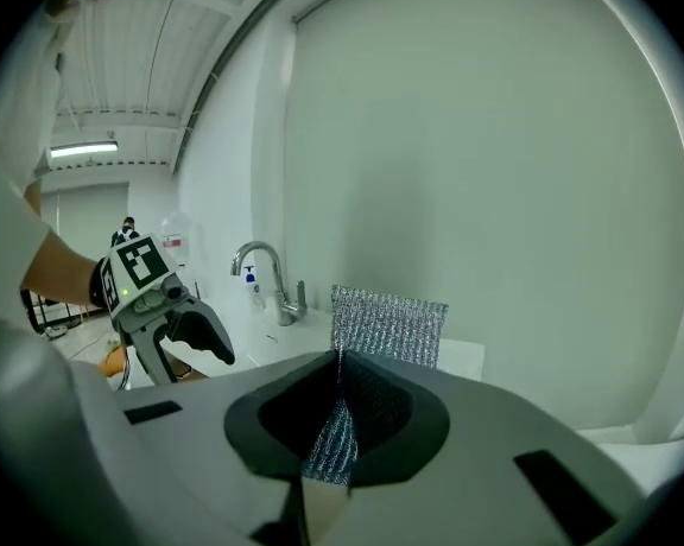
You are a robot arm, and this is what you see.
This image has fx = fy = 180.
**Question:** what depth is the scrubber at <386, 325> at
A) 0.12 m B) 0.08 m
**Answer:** A

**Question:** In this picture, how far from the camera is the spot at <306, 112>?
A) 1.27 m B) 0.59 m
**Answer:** B

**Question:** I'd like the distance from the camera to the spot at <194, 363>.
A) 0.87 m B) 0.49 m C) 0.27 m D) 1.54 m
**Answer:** B

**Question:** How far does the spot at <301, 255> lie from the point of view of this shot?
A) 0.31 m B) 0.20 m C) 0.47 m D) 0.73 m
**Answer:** D

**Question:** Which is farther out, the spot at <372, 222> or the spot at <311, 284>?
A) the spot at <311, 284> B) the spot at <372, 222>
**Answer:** A

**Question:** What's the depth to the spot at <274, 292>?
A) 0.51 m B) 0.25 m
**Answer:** A

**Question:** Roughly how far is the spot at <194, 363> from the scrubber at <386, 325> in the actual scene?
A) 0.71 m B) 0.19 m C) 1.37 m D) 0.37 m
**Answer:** A

